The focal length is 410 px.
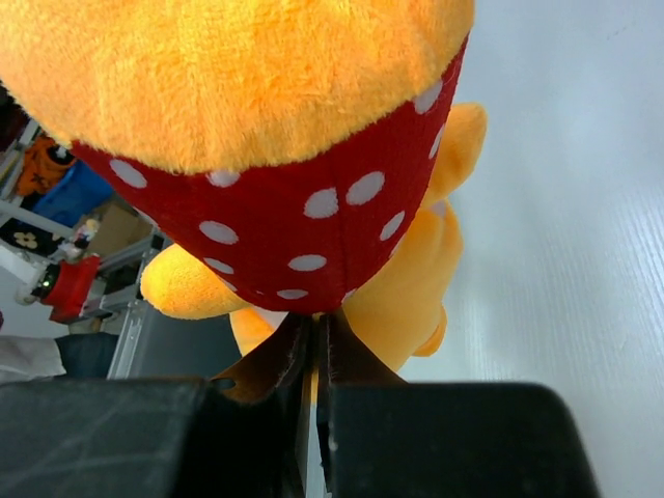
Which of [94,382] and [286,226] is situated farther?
[286,226]

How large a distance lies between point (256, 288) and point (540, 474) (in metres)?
0.081

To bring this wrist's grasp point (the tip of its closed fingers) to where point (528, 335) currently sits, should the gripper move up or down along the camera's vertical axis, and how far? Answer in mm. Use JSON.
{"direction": "down", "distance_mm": 53}

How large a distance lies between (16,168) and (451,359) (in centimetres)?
174.1

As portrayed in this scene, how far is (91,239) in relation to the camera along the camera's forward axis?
1476mm

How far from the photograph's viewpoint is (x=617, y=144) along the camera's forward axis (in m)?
0.366

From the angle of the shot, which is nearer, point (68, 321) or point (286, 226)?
point (286, 226)

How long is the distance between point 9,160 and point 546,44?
69.05 inches

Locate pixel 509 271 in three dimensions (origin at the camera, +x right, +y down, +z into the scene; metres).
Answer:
(0.165, 0.018, 0.384)

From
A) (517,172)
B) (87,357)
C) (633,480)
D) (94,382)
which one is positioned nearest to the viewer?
(94,382)

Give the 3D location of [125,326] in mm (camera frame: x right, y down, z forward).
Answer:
(-414, 147, 806)

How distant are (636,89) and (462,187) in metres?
0.177

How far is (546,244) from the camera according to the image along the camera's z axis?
1.224 ft

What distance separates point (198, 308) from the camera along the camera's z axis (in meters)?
0.132

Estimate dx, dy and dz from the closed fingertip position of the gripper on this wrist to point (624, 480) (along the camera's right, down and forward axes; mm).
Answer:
(203, 137, 128)

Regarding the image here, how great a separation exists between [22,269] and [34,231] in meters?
0.829

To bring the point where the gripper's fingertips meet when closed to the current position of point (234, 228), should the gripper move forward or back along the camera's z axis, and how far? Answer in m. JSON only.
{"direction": "back", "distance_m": 0.074}

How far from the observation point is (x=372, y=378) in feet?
0.252

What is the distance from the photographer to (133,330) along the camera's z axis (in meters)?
0.803

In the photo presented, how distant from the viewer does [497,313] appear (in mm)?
377

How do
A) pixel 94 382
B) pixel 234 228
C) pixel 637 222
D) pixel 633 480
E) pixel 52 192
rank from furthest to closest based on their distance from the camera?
pixel 52 192, pixel 637 222, pixel 633 480, pixel 234 228, pixel 94 382

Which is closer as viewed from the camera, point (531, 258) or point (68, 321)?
point (531, 258)

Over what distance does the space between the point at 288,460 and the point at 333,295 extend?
0.175 ft

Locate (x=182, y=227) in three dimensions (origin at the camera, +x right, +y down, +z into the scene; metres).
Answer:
(-0.028, -0.005, 0.076)

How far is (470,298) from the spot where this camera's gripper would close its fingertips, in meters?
0.287

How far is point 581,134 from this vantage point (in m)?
0.391

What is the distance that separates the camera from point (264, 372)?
8.0 cm
